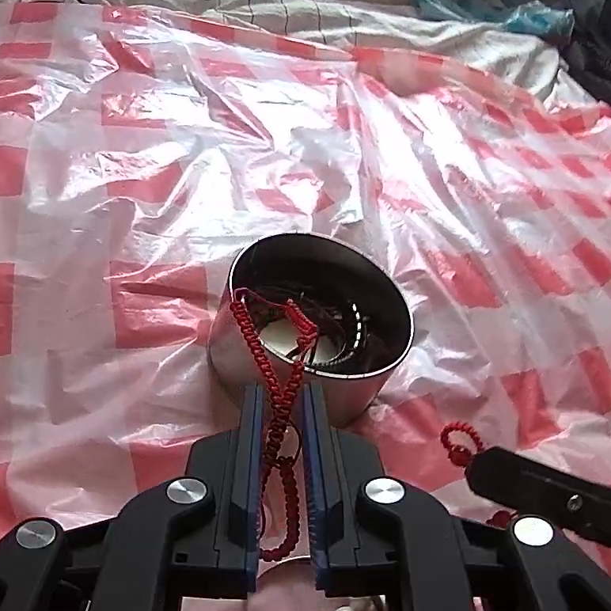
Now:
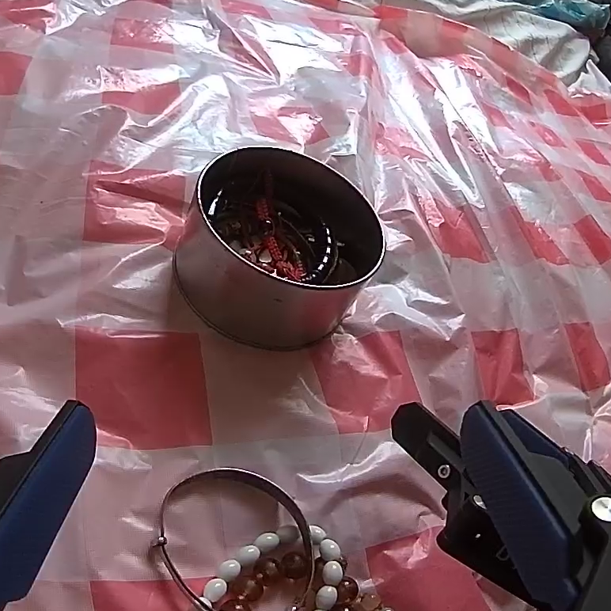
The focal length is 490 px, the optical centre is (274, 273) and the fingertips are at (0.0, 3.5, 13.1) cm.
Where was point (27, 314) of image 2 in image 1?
[76, 433]
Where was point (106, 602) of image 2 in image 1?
out of view
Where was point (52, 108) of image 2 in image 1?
[59, 206]
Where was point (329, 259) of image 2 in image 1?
[361, 336]
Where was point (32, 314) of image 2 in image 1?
[82, 433]
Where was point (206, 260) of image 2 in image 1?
[245, 357]
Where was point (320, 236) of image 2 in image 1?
[347, 313]
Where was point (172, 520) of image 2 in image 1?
out of view
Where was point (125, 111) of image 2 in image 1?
[133, 202]
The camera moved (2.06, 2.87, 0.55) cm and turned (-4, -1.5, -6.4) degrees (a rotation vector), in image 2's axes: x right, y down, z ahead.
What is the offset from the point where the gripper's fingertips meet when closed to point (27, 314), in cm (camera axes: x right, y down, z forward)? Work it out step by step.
Same point in image 1: (76, 433)
Lens distortion: too large to triangulate
Depth: about 19.7 cm
Right of the camera: about -11.0 cm
Down from the camera: about 1.8 cm
From the fingertips = (right, down, depth) - fingertips = (-11.0, 1.8, 19.7) - (0.0, 3.5, 13.1) = (-11.0, -1.7, 6.6) cm
Between the fingers? no
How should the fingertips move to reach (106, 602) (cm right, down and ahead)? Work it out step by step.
Same point in image 1: out of view, so can't triangulate
Depth: about 13.2 cm
Right of the camera: about -5.7 cm
Down from the camera: about 11.2 cm
From the fingertips = (right, down, depth) - fingertips = (-5.7, 11.2, 13.2) - (0.0, 3.5, 13.1) = (-5.7, 7.7, 0.1) cm
Between the fingers? no
